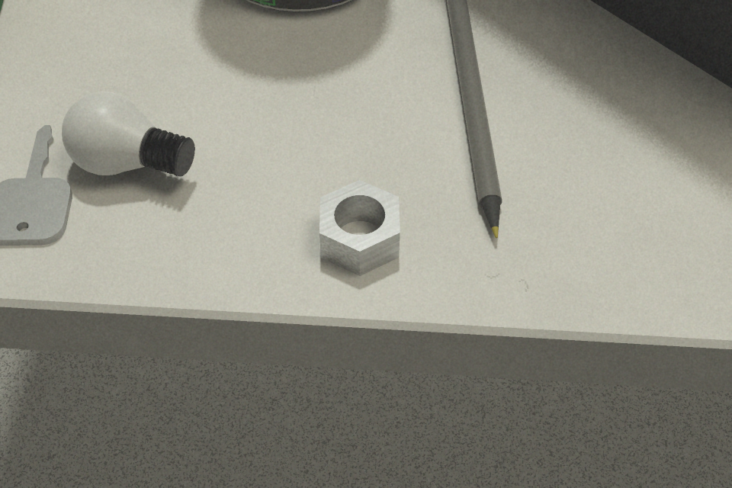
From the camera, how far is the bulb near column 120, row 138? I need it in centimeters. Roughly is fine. 33 cm
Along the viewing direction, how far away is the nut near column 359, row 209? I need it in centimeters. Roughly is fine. 33 cm
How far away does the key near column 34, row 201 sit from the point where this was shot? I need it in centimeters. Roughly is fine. 34 cm
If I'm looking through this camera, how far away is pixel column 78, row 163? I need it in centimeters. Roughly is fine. 34 cm
